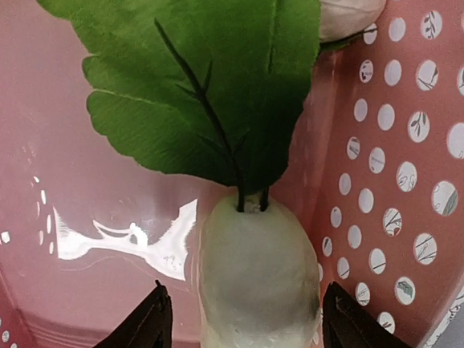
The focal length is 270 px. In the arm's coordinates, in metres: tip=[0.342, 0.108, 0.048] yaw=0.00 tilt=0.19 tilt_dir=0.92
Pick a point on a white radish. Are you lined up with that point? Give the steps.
White radish: pixel (258, 280)
Going straight down, the gripper lands at: (246, 297)
Error right in the image ≈ 0.003 m
Error up in the image ≈ 0.016 m
Image right, in the arm's axes = (cos(yaw), sin(yaw)) = (cos(0.00), sin(0.00)) = (1.000, 0.000)
Image up, in the arm's axes = (-sin(yaw), cos(yaw)) = (0.000, 1.000)
Move = error right × image right + error up × image up = 0.003 × (1.000, 0.000) + 0.016 × (0.000, 1.000) = (0.003, 0.016) m
New position = tip + move = (0.342, 0.108) + (0.003, 0.016) = (0.345, 0.124) m
Length of the move = √(0.003² + 0.016²) = 0.016 m
Lined up (within 0.02 m)? 0.016 < 0.02, so yes
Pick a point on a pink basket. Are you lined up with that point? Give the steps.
Pink basket: pixel (402, 167)
Going straight down, the gripper lands at: (246, 297)
Error right in the image ≈ 0.046 m
Error up in the image ≈ 0.053 m
Image right, in the arm's axes = (cos(yaw), sin(yaw)) = (cos(0.00), sin(0.00)) = (1.000, 0.000)
Image up, in the arm's axes = (-sin(yaw), cos(yaw)) = (0.000, 1.000)
Move = error right × image right + error up × image up = 0.046 × (1.000, 0.000) + 0.053 × (0.000, 1.000) = (0.046, 0.053) m
New position = tip + move = (0.342, 0.108) + (0.046, 0.053) = (0.388, 0.161) m
Length of the move = √(0.046² + 0.053²) = 0.070 m
Lined up (within 0.02 m)? 0.070 ≥ 0.02, so no
